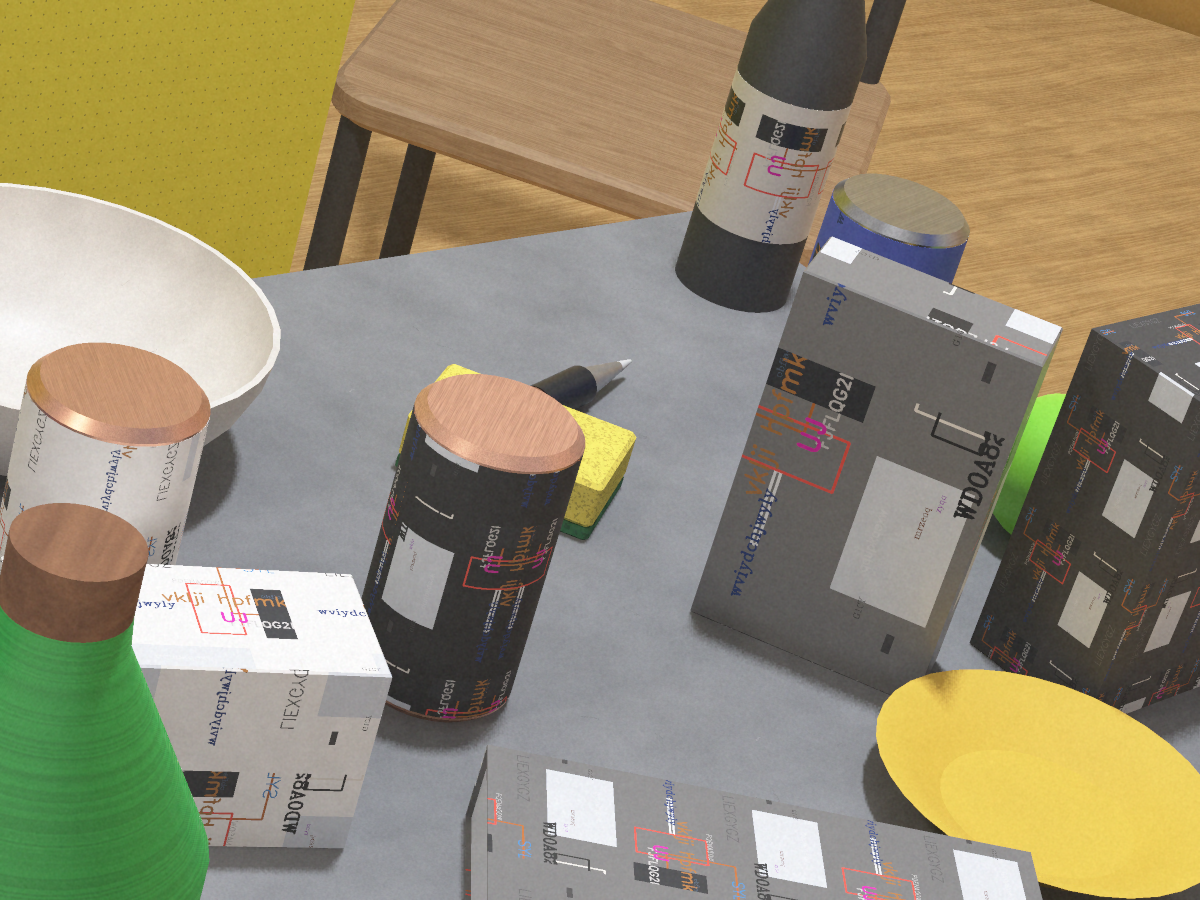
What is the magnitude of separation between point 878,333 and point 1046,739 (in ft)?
0.619

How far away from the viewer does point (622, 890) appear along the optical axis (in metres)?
1.077

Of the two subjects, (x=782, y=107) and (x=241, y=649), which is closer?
(x=241, y=649)

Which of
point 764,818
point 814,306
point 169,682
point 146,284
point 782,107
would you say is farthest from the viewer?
point 782,107

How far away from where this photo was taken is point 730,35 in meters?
2.855

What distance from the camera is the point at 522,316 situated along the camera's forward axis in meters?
1.504

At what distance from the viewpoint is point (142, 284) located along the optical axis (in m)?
1.357

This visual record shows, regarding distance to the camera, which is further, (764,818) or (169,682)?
(764,818)

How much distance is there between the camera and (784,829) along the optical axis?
113.4 cm

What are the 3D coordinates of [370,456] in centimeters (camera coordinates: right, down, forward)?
(-10.0, 0.3, 135.2)

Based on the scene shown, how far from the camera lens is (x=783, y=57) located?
4.946 ft

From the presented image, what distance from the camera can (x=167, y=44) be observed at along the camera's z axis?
5.939 feet

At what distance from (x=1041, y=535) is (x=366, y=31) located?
2627 millimetres

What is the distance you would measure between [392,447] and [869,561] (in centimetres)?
22.6

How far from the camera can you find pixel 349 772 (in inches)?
42.97

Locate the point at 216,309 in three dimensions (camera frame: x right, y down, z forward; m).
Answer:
(-0.165, -0.061, 1.340)

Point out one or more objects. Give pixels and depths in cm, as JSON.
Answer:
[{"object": "can", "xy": [469, 542], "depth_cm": 114.9}, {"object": "plate", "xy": [1046, 780], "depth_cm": 126.4}]

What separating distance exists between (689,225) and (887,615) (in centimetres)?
35.7
